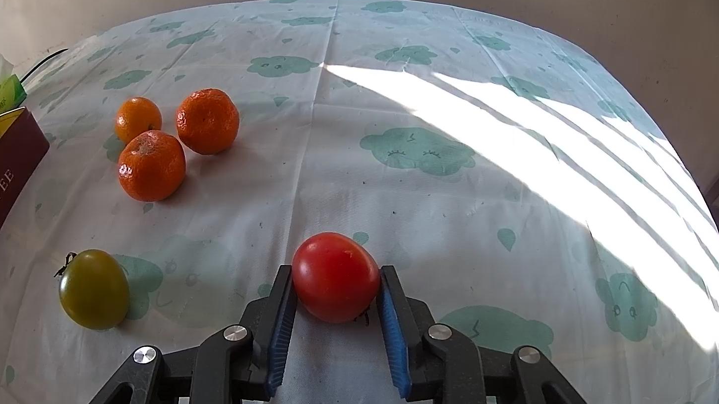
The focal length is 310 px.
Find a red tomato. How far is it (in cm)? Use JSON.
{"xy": [336, 277], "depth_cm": 9.9}
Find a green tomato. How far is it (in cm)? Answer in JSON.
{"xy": [94, 289], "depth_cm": 9.4}
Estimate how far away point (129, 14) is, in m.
0.59
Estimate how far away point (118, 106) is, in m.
0.23
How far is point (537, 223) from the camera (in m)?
0.14
